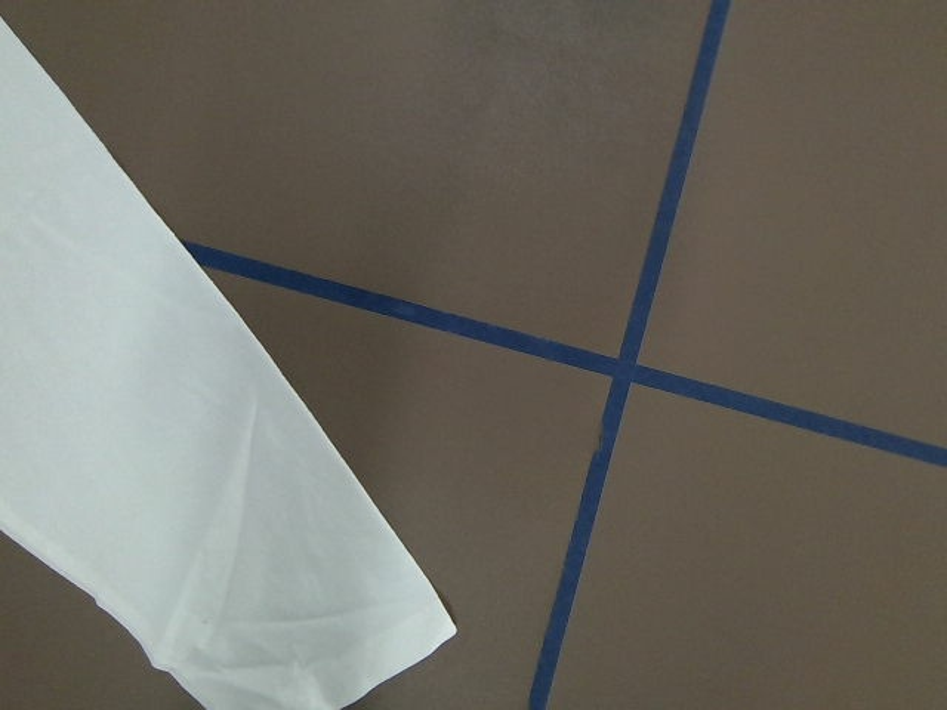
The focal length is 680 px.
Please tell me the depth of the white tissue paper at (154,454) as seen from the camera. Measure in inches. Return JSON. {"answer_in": 13.6}
